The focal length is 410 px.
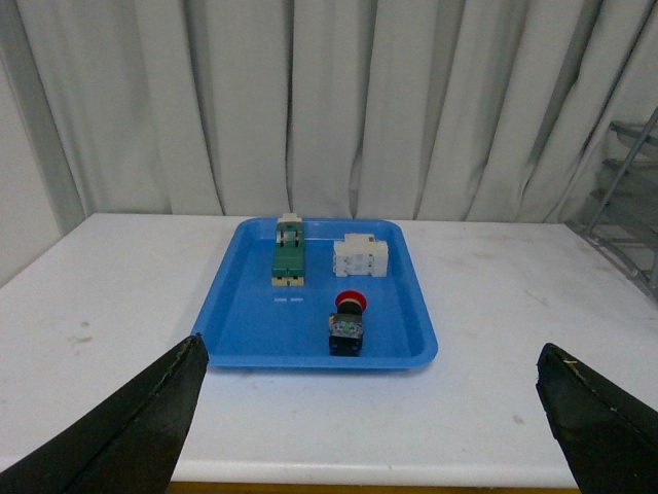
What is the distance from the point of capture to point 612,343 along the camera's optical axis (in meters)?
0.48

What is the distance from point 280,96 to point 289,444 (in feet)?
1.56

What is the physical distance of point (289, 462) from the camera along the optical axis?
1.144 feet

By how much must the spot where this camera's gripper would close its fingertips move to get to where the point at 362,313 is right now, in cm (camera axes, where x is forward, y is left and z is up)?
(38.1, -3.1, -4.9)

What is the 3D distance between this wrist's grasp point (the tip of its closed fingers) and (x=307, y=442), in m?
0.30

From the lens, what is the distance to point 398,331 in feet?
1.61

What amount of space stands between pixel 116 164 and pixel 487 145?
2.031 ft

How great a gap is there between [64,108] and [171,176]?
7.24 inches

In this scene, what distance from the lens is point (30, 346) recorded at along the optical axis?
461 mm

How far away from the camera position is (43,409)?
1.280ft

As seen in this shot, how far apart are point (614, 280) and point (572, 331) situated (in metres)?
0.16

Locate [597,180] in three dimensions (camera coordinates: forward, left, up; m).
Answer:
(0.689, -0.456, 0.123)

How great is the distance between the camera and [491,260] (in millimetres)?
638

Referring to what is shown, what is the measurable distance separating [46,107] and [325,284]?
51.5 cm

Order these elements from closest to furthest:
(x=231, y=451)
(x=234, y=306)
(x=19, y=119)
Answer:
(x=231, y=451) → (x=234, y=306) → (x=19, y=119)

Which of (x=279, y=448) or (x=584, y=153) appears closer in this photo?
(x=279, y=448)

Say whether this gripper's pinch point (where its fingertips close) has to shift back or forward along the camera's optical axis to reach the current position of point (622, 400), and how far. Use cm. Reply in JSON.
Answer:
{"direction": "back", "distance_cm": 2.4}

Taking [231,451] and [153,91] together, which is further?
[153,91]

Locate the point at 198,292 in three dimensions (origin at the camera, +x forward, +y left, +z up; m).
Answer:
(0.553, 0.175, -0.053)

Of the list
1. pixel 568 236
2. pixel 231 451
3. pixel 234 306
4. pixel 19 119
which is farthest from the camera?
pixel 568 236

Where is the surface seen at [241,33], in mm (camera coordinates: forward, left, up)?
(563, 121, 303)

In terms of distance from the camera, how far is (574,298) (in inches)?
22.00

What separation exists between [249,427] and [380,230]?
0.39m

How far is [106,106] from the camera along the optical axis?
2.068 ft

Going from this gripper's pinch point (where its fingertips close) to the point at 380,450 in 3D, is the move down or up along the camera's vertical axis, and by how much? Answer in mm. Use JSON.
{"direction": "down", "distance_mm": 152}

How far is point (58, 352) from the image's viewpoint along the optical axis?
0.45m
